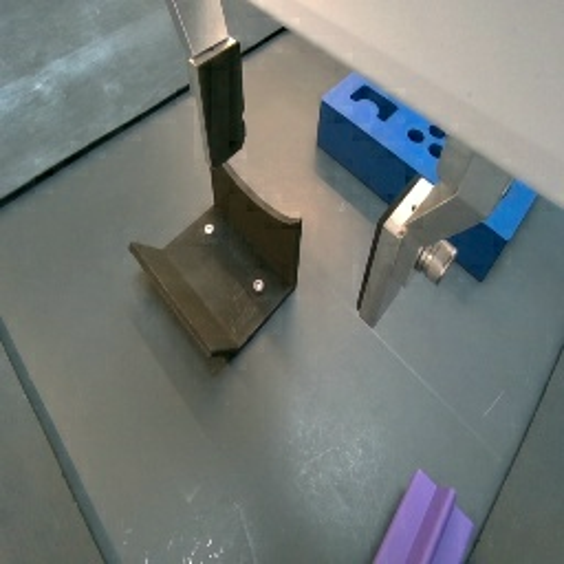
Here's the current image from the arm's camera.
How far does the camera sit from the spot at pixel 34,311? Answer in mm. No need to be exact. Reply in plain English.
It's roughly 327 millimeters from the lens.

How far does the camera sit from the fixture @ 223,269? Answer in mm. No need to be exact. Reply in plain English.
It's roughly 344 millimeters from the lens.

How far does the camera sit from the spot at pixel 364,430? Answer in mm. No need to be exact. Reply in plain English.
It's roughly 283 millimeters from the lens.

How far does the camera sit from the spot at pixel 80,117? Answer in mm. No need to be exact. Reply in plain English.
It's roughly 418 millimeters from the lens.

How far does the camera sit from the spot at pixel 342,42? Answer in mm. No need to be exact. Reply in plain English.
It's roughly 79 millimeters from the lens.

